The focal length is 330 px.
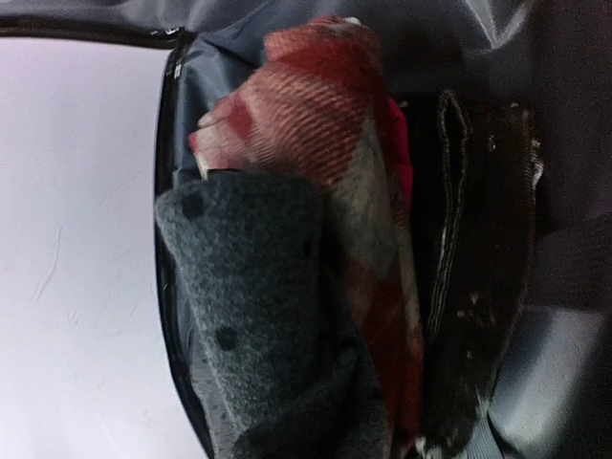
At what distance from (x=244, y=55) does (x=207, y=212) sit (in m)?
0.304

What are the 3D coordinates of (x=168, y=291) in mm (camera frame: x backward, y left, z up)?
(-366, 155, -72)

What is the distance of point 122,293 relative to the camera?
0.441 metres

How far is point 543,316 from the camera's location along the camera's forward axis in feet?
0.259

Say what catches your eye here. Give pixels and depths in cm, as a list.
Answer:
- bunched grey cloth (249, 287): 6.8 cm

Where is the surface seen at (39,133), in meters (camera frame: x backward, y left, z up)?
(-0.353, 0.370, 0.138)

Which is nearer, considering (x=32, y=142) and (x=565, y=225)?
(x=565, y=225)

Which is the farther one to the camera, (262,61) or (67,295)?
(67,295)

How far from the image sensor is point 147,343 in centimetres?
46.5

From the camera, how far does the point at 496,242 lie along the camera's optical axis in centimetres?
9.7

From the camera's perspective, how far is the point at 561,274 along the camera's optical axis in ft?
0.242

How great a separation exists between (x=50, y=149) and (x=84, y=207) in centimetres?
10.1

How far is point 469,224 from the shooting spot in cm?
11.0

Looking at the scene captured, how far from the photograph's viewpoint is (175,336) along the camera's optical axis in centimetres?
36.7

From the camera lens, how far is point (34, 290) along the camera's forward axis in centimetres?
36.5

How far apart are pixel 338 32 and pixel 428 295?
0.371 feet

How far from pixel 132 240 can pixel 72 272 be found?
0.347 ft
